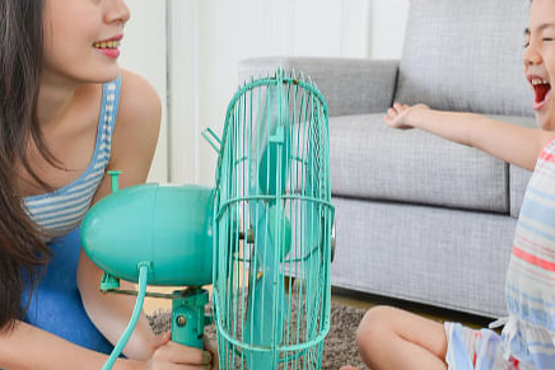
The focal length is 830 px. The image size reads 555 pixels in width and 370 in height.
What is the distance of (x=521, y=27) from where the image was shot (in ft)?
8.04

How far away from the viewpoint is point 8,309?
1.23 metres

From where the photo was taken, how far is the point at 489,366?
1.33 m

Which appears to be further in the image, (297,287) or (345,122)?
(345,122)

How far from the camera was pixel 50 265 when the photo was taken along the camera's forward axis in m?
1.54

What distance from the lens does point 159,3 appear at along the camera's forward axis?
11.9ft

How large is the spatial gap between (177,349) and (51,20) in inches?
19.2

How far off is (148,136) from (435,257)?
0.88 meters

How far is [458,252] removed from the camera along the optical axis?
6.56 ft

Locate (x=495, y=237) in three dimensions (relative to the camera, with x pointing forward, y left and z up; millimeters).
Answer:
(1937, -509, -122)

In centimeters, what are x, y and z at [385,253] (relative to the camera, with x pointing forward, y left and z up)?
(212, -28, -18)

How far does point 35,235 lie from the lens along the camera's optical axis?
124 centimetres

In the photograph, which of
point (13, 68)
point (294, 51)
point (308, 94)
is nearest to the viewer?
point (308, 94)

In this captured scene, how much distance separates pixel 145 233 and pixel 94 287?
0.47 metres

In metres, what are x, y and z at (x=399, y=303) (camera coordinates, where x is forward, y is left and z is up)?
(2.22, -0.32, -0.32)

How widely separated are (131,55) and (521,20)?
5.64 ft

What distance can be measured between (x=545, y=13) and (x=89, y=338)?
3.05 feet

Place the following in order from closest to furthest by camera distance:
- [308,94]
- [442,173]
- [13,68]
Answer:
[308,94] < [13,68] < [442,173]

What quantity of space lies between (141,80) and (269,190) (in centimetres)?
66

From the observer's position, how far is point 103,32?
1185 millimetres

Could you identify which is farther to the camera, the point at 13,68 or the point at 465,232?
the point at 465,232

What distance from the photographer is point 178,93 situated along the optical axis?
3.88 meters

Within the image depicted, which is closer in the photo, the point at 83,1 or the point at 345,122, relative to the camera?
the point at 83,1
